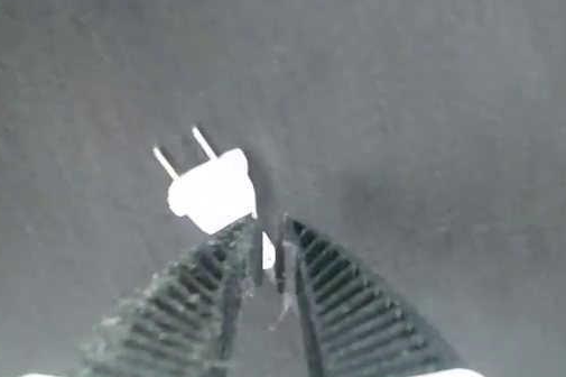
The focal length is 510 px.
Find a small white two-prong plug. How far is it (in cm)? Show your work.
Position in the image: (209, 192)
Opposite edges: (168, 190), (248, 167)
Apparent size = √((248 − 168)² + (190 − 167)²) = 83 px
True size ≈ 2.6 cm
Depth = focal length × true size / apparent size = 510 × 2.6 / 83 = 16.0 cm
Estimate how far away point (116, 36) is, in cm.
13.7
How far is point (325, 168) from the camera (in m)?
0.152
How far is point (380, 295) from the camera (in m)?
0.099
